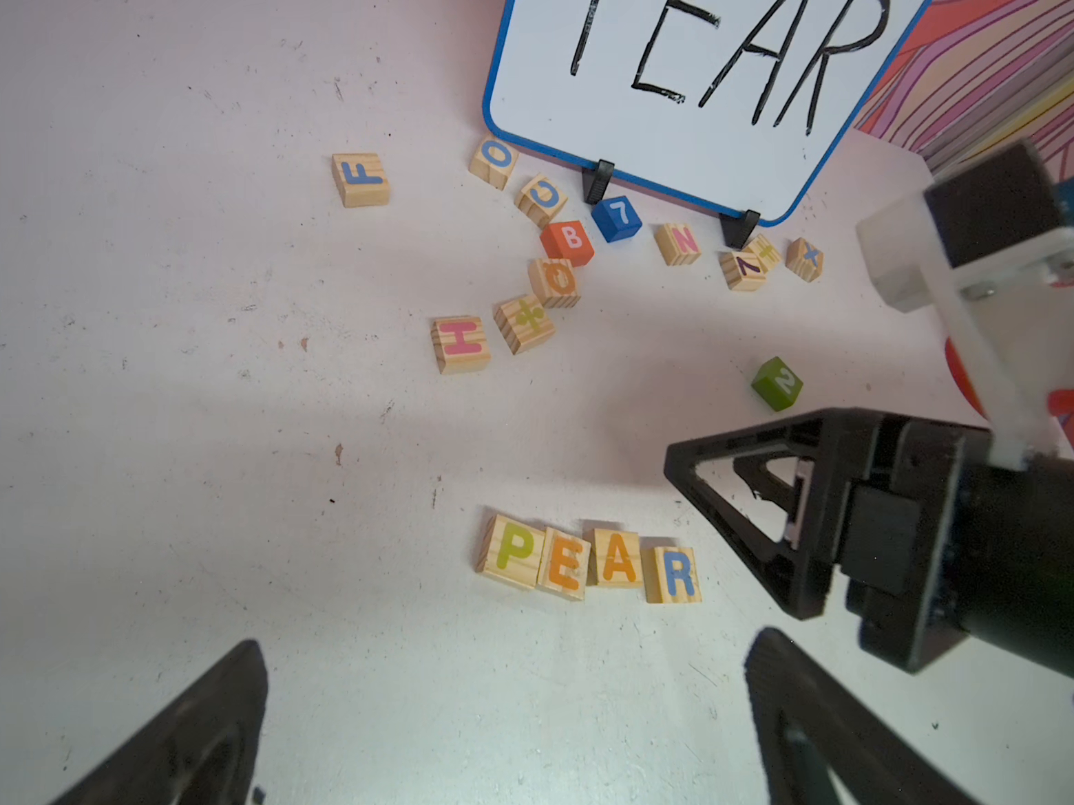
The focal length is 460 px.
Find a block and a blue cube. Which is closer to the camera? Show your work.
Block: at (460, 345), depth: about 27.8 cm
Blue cube: at (617, 219), depth: about 36.6 cm
Compare the depths: 27.8 < 36.6
Closer to the camera: block
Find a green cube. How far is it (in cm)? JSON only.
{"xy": [777, 385], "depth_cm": 36.0}
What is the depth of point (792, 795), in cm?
7.8
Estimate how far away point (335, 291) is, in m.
0.28
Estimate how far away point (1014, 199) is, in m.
0.14
